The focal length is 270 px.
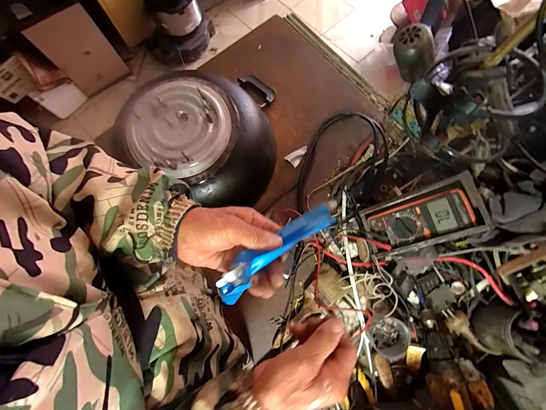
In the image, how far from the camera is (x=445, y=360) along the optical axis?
475 millimetres

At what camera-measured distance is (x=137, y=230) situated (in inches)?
11.16

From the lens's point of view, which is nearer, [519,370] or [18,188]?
[18,188]

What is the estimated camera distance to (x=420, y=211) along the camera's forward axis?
53.1 cm

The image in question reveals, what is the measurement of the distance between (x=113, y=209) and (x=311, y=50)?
0.64m

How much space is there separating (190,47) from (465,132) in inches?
64.34

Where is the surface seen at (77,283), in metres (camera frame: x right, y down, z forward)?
(-0.175, 0.071, 0.243)

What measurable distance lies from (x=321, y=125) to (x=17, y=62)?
1605 millimetres

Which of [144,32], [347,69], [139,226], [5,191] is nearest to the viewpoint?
[5,191]

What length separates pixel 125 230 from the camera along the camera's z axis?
0.29m

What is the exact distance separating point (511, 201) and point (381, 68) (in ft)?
4.42

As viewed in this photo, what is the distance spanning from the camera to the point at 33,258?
0.21m

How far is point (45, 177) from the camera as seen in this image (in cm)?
29.3

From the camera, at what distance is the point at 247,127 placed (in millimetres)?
553

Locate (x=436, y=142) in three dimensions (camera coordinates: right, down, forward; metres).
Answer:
(0.200, -0.077, 0.330)

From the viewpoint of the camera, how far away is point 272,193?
63.2cm

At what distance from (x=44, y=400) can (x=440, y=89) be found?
0.48 m

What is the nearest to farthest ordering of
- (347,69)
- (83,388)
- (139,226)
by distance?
(83,388) < (139,226) < (347,69)

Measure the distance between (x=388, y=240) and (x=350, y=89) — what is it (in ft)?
1.33

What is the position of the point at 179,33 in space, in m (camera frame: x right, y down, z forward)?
(-0.530, -0.975, 1.536)

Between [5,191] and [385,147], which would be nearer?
[5,191]

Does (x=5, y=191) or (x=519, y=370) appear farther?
(x=519, y=370)

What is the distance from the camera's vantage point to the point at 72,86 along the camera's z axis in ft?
5.04
